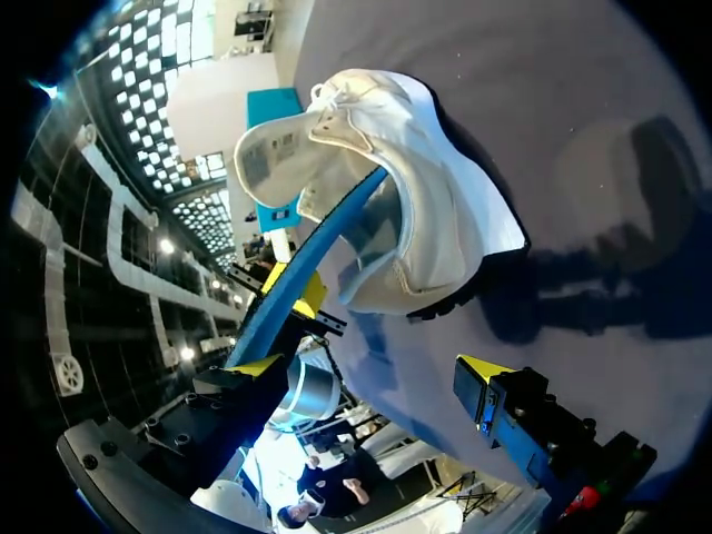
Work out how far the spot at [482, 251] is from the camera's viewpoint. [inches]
5.4 in from the camera.
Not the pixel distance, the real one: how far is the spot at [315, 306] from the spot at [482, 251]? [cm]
It comes to 12.3 cm.
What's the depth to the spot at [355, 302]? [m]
Its depth is about 0.127 m.
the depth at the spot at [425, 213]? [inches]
Around 4.7 in.
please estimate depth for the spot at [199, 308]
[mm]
Around 5908 mm.
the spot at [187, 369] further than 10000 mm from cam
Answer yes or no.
no
